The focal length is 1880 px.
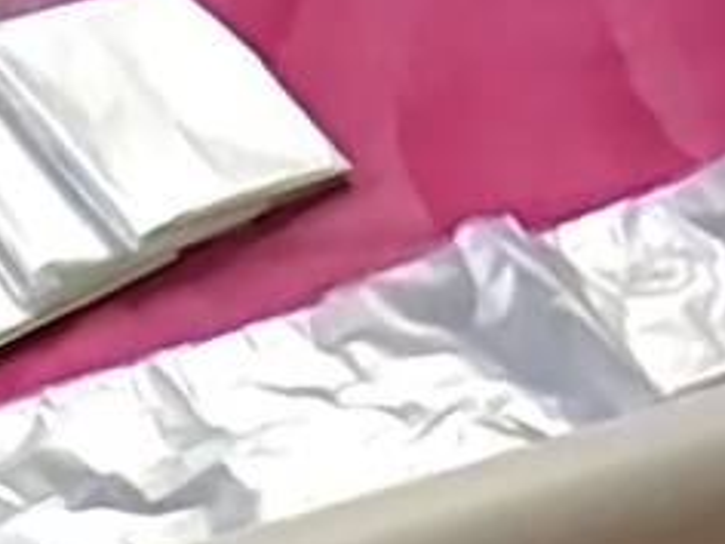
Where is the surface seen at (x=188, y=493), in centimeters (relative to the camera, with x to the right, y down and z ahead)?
(-3.6, 4.6, 39.0)

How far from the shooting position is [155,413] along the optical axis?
40.4 cm

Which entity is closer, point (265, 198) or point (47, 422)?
point (47, 422)

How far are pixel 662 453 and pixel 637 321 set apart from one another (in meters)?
0.053

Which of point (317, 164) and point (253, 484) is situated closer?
point (253, 484)

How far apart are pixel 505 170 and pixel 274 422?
0.326 ft

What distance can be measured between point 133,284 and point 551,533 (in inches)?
4.69

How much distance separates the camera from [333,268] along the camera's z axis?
1.450 feet

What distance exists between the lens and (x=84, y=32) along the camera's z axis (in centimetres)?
47.3

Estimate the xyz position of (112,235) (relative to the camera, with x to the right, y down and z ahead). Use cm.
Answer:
(-5.8, -0.9, 43.3)

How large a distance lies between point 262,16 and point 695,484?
0.184 m

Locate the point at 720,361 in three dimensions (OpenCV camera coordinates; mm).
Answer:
(79, 20, 430)

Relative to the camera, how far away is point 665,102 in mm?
484

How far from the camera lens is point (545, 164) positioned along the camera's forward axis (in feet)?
1.536

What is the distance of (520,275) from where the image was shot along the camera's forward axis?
1.398 ft

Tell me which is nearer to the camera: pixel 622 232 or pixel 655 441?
pixel 655 441

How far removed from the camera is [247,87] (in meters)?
0.468

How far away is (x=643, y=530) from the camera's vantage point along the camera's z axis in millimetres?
380

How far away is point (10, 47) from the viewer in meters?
0.469

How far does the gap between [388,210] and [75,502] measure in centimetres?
11.3

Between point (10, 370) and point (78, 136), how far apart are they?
0.065 metres
